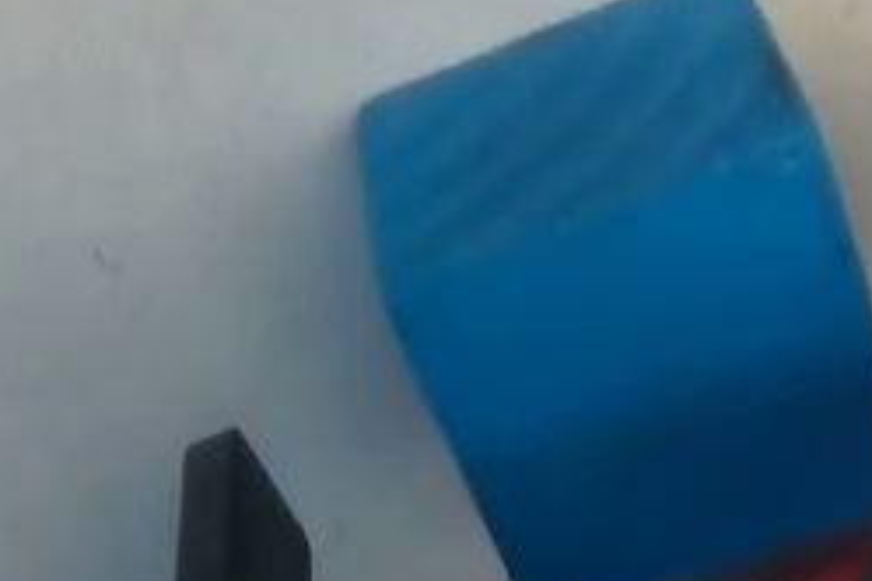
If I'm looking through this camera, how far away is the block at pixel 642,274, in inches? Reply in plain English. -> The block at pixel 642,274 has a depth from the camera of 8.8 in.
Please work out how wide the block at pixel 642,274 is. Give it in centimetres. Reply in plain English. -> The real width of the block at pixel 642,274 is roughly 4.7 cm.
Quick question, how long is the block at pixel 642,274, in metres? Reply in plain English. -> The longest measurement of the block at pixel 642,274 is around 0.067 m.
